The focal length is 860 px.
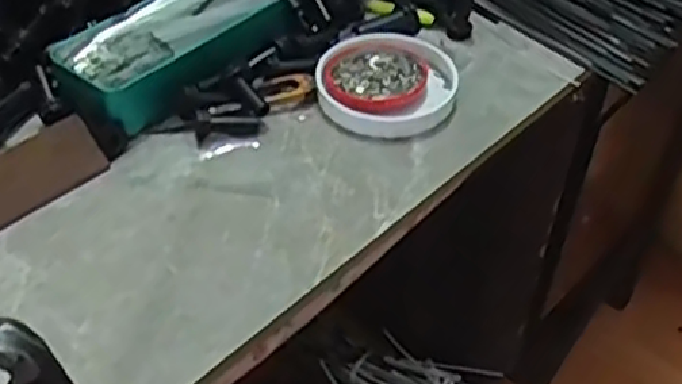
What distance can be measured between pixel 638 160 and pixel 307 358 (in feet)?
1.82

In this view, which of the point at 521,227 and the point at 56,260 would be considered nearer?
the point at 56,260

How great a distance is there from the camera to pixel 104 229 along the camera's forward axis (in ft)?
1.52

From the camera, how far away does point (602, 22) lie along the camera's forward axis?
1.991 feet

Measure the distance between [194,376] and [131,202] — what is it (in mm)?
121

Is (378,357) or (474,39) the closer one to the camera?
(474,39)

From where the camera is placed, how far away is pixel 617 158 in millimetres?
1217

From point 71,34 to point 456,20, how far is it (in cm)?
25.7

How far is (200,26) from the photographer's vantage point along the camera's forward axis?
1.755 feet

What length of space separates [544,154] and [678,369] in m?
0.68

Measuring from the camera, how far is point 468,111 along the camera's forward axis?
54.3 cm

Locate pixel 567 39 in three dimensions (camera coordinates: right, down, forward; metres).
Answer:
(0.160, -0.108, 0.600)

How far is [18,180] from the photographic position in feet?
1.55

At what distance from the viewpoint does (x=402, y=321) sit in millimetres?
1182

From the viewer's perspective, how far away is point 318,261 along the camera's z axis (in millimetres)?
451

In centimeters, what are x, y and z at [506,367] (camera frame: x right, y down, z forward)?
(22.0, 23.2, 112.9)

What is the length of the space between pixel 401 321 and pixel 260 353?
768mm

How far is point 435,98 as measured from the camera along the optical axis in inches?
21.55

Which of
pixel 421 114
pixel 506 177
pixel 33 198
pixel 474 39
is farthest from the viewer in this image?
pixel 506 177

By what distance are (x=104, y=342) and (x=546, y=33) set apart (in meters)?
0.37

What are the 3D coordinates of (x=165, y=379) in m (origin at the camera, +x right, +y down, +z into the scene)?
(-0.082, 0.088, 0.402)

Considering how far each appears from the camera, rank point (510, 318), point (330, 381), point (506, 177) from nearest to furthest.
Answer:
point (506, 177), point (510, 318), point (330, 381)

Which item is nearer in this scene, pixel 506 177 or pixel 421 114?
pixel 421 114
